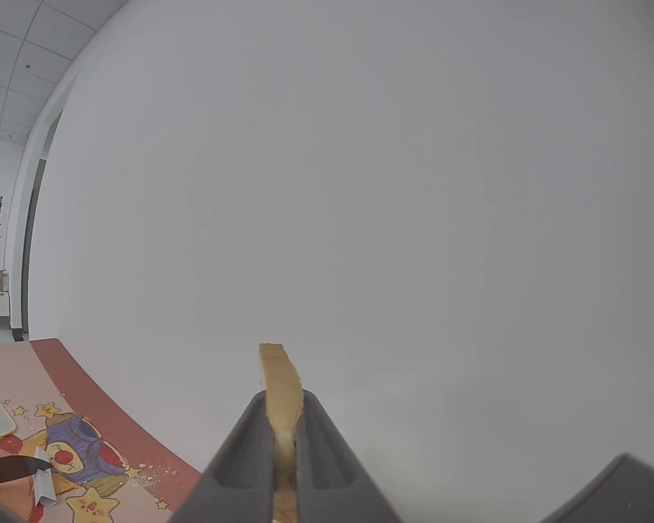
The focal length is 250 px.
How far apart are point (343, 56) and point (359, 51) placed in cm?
2.0

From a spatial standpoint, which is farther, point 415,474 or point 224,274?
point 224,274

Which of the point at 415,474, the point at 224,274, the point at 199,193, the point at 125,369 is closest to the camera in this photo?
the point at 415,474

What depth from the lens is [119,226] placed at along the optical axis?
0.439 meters

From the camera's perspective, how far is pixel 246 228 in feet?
1.067

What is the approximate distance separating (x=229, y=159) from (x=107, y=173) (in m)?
0.443

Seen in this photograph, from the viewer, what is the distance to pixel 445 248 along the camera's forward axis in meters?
0.248

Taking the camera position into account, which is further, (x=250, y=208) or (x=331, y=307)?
(x=250, y=208)

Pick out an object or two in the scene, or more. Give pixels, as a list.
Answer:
- bread (281,405)

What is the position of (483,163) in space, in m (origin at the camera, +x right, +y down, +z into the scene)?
(0.171, -0.104, 0.238)

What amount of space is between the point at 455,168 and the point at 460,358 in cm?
19.7

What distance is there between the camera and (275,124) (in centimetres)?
31.7

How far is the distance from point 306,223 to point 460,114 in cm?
21.9

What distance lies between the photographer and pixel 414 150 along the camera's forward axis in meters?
0.263

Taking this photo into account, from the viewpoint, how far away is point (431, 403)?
0.776ft

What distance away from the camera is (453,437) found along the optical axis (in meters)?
0.223

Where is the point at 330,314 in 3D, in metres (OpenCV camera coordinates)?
(0.005, 0.060, 0.280)

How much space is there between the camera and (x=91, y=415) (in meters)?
0.340
